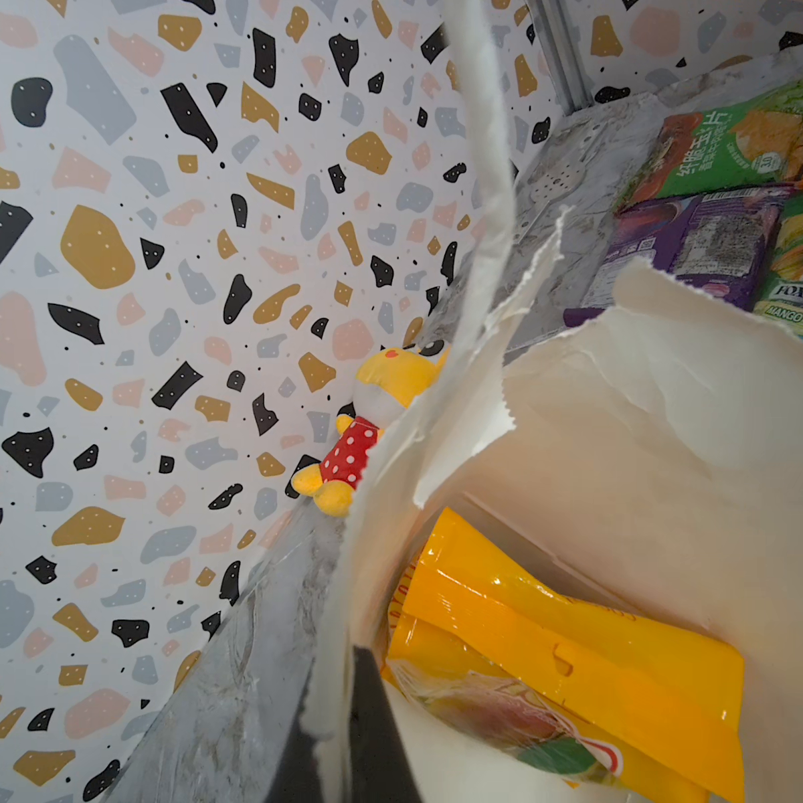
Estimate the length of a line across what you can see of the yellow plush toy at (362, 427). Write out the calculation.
Real size ~ 17.1 cm
Edge pixels: (315, 499), (413, 351)
Size in the image = sqrt((413 - 315)**2 + (499 - 351)**2) = 178 px
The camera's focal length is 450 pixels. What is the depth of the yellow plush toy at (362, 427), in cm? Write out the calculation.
Distance = focal length * real size / size in the image = 450 * 17.1 / 178 = 43.2 cm
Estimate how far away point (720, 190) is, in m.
0.398
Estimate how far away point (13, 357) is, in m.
0.393
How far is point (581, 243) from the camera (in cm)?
50.0
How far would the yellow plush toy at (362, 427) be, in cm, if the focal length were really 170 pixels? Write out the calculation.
Distance = focal length * real size / size in the image = 170 * 17.1 / 178 = 16.3 cm
